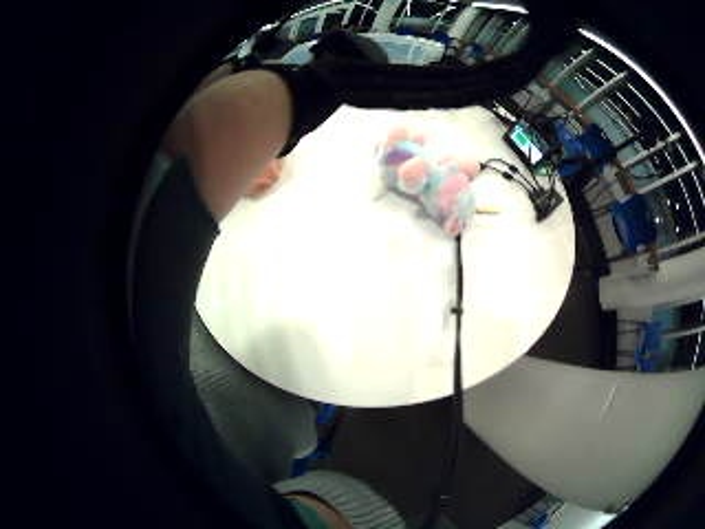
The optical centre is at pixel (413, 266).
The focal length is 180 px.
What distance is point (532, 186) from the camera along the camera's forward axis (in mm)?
332
